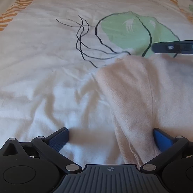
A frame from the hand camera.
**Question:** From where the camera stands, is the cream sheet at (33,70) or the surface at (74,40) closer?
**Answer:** The cream sheet at (33,70), it seems.

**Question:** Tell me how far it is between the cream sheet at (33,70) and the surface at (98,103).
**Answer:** Somewhere around 112 millimetres.

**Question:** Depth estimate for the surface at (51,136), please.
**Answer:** Roughly 101 millimetres from the viewpoint.

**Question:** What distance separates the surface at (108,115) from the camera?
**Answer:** That's 158 millimetres.

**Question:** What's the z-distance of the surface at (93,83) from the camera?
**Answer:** The camera is 180 millimetres from the surface at (93,83).

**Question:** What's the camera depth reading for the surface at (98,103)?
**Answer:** The camera is 165 millimetres from the surface at (98,103).

